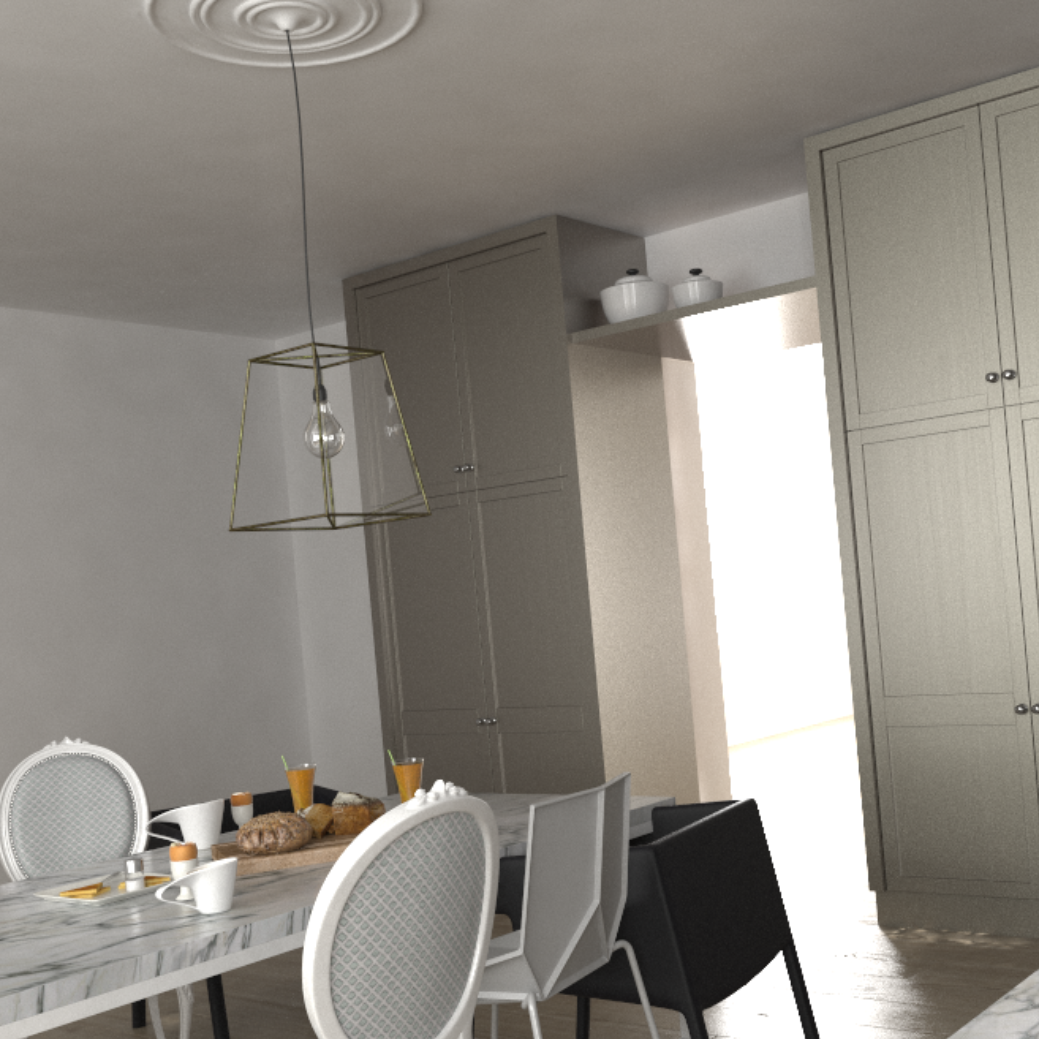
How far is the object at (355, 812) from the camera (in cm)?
295.3
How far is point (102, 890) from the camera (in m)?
2.645
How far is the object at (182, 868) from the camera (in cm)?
251.4
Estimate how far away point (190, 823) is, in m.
3.041
